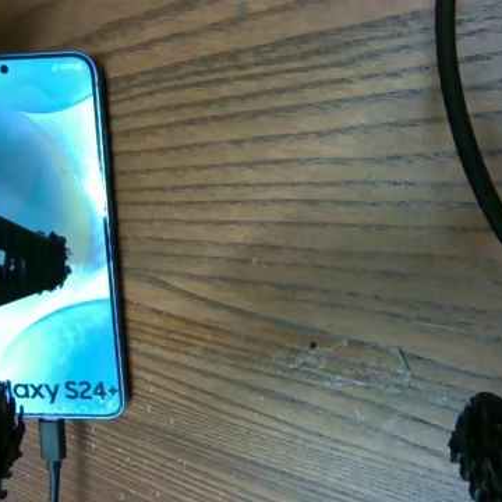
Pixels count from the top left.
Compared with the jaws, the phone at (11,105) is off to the left.
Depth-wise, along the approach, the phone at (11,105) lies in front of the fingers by one hundred seventeen millimetres.
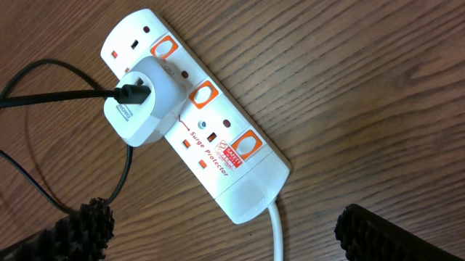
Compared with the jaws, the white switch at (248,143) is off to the right.
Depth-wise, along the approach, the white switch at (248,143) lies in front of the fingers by ninety-four millimetres.
